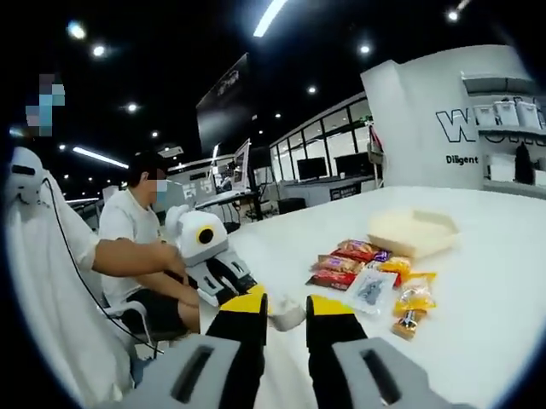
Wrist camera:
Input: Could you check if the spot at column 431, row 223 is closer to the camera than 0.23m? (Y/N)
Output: N
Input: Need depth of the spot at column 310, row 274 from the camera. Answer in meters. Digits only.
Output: 0.287
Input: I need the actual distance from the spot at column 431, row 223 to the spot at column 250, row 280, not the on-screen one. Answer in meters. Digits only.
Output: 0.418
